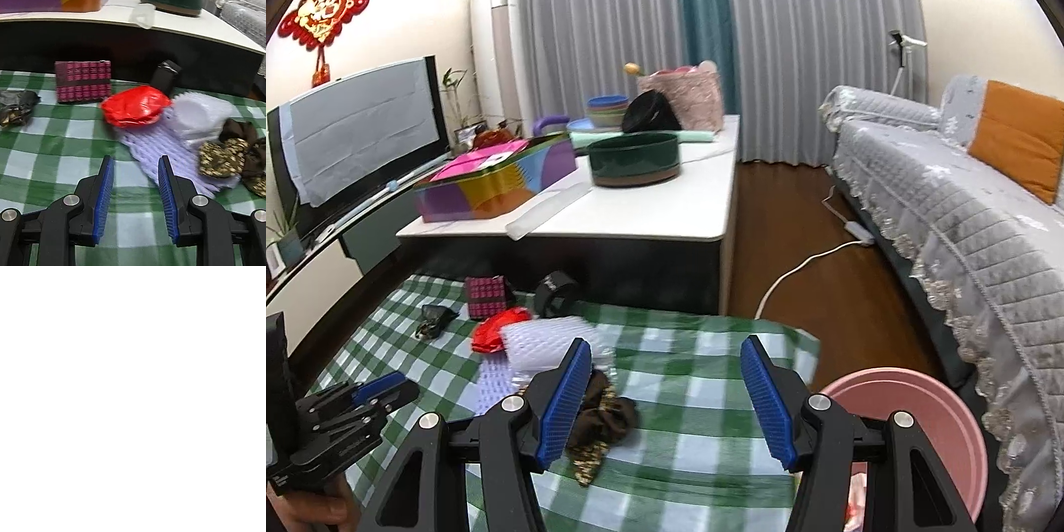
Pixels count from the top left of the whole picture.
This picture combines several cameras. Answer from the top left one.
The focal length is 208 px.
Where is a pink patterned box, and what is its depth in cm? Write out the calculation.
Location: (83, 81)
Edges: (82, 61), (83, 102)
Span in pixels = √((83 − 82)² + (102 − 61)²) = 41 px
Actual span ≈ 5.5 cm
Distance = focal length × actual span ÷ span in pixels = 208 × 5.5 ÷ 41 = 27.9 cm
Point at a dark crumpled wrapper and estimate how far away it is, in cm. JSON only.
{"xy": [14, 107], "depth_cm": 22.1}
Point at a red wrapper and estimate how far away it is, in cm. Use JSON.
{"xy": [135, 107], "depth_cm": 22.7}
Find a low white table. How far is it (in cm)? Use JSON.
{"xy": [103, 21], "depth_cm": 26.7}
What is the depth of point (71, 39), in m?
0.28
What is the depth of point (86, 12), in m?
0.29
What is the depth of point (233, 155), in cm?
19.7
